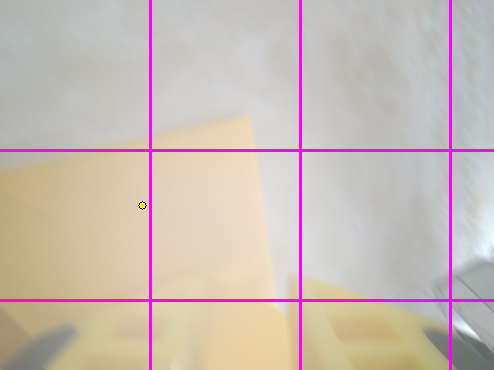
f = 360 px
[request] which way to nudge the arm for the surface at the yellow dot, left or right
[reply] left
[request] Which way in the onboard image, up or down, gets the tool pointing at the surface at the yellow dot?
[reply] up
